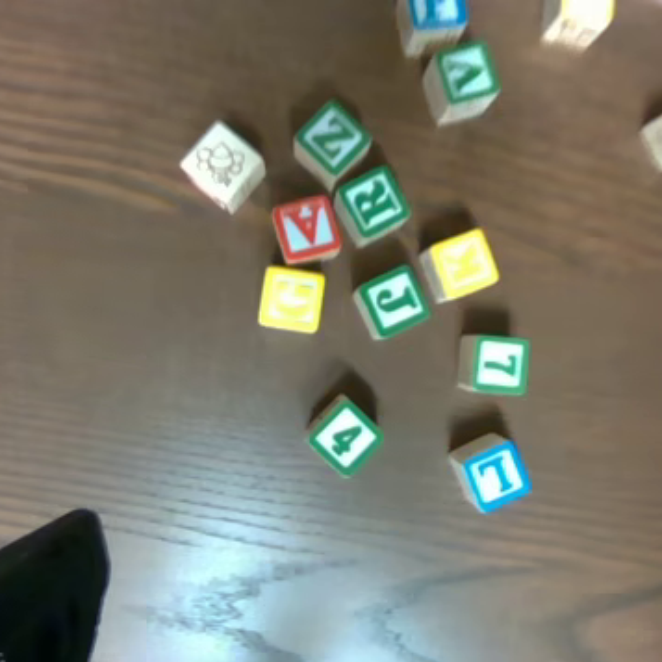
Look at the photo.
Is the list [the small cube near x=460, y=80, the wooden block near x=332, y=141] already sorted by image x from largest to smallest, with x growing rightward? Yes.
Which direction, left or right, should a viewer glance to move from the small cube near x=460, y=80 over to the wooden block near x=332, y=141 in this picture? Left.
